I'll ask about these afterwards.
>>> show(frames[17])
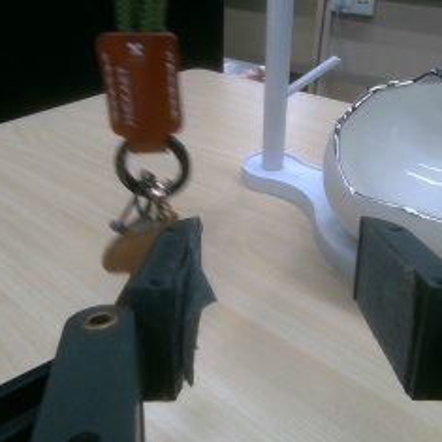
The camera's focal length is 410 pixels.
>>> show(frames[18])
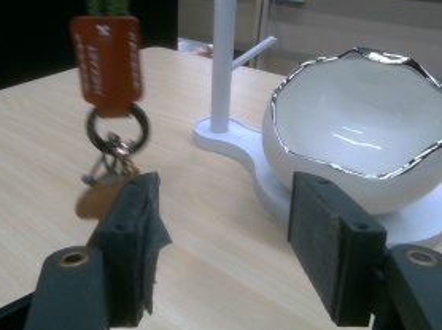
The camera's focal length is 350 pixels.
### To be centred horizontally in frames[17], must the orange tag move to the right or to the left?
right

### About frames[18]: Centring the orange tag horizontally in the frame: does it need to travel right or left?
right

